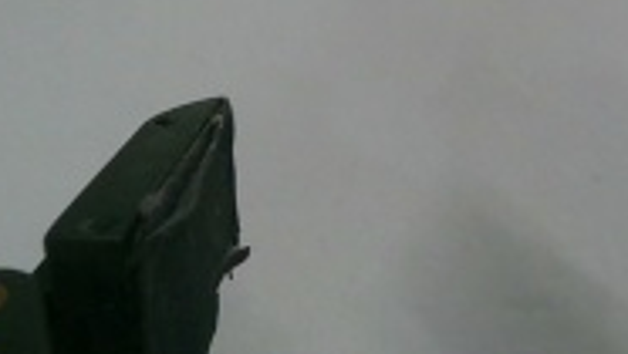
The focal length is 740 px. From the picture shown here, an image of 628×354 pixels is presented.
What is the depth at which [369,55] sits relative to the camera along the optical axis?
165mm

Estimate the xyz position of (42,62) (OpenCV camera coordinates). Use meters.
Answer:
(-0.062, -0.027, 0.176)

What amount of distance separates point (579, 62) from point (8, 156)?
0.416ft

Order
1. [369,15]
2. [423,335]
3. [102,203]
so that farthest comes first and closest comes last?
1. [369,15]
2. [423,335]
3. [102,203]

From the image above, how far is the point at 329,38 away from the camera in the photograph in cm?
16.8

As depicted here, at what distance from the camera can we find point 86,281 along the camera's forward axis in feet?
0.23

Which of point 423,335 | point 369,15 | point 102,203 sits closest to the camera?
point 102,203

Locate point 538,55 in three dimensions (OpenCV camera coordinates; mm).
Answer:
(51, -27, 160)

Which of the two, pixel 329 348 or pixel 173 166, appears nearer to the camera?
pixel 173 166

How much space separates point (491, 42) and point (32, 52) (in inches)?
4.21

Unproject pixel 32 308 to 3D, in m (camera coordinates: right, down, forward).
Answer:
(-0.024, 0.011, 0.069)

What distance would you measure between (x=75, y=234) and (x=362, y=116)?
0.316ft

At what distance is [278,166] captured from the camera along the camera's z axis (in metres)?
0.16

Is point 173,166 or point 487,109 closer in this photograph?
point 173,166

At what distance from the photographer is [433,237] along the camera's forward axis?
0.15 m

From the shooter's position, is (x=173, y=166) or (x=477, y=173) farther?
(x=477, y=173)

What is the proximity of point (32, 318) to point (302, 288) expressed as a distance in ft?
0.27

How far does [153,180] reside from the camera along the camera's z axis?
0.260 feet

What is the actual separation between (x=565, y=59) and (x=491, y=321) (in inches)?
2.42

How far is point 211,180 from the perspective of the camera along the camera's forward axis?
0.09 m

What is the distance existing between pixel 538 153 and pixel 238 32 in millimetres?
74

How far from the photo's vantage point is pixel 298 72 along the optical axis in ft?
0.54

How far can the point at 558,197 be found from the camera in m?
0.15
